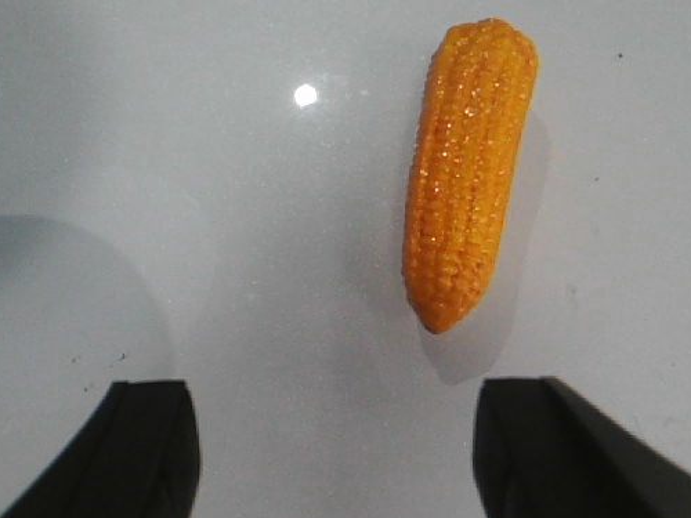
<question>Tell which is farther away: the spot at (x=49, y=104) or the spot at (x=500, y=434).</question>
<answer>The spot at (x=49, y=104)</answer>
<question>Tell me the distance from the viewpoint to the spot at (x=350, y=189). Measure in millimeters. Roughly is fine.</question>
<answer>323mm</answer>
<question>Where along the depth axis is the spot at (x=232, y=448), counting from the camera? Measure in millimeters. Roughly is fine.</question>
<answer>292mm</answer>
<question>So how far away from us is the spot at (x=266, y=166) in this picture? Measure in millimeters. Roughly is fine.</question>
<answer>332mm</answer>
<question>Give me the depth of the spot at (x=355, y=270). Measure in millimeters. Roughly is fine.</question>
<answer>311mm</answer>
